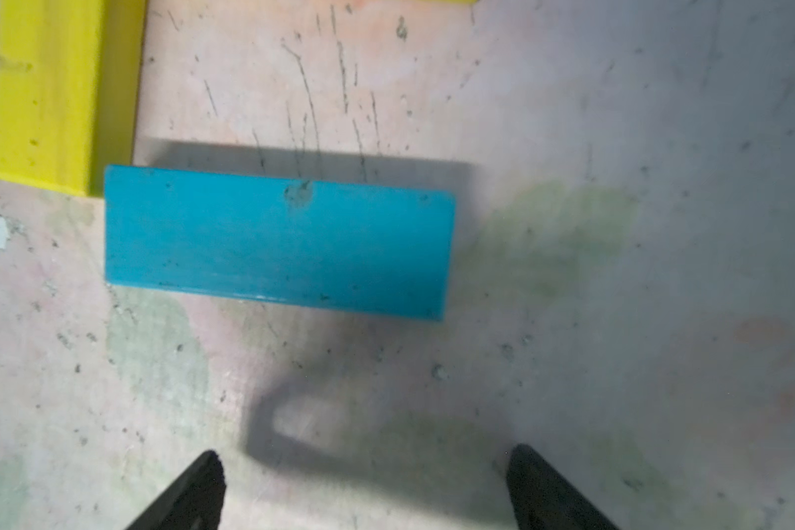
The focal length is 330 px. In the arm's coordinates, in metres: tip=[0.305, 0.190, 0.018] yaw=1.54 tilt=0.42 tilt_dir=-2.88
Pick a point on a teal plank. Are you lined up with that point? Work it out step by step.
Teal plank: at (343, 246)
Going straight down, the gripper lands at: (361, 447)
Gap right in the image ≈ -0.003 m
Gap up in the image ≈ 0.057 m
Image right, in the arm's axes = (cos(yaw), sin(yaw)) = (cos(1.54), sin(1.54)) = (0.031, 1.000)
Image up, in the arm's axes = (-sin(yaw), cos(yaw)) = (-1.000, 0.031)
Move = gap right × image right + gap up × image up = -0.003 × (0.031, 1.000) + 0.057 × (-1.000, 0.031) = (-0.057, -0.001) m
Goal = tip + move = (0.305, 0.190) + (-0.057, -0.001) = (0.248, 0.189) m
Distance to move = √((-0.057)² + (-0.001)²) = 0.057 m
Lined up (within 0.02 m)? 0.057 ≥ 0.02, so no
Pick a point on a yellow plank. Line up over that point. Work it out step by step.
Yellow plank: at (72, 11)
Going straight down, the gripper lands at: (361, 447)
Gap right in the image ≈ -0.072 m
Gap up in the image ≈ 0.112 m
Image right, in the arm's axes = (cos(yaw), sin(yaw)) = (cos(1.54), sin(1.54)) = (0.031, 1.000)
Image up, in the arm's axes = (-sin(yaw), cos(yaw)) = (-1.000, 0.031)
Move = gap right × image right + gap up × image up = -0.072 × (0.031, 1.000) + 0.112 × (-1.000, 0.031) = (-0.114, -0.069) m
Goal = tip + move = (0.305, 0.190) + (-0.114, -0.069) = (0.191, 0.121) m
Distance to move = √((-0.114)² + (-0.069)²) = 0.133 m
Lined up to begin with (within 0.02 m)? 0.133 ≥ 0.02, so no
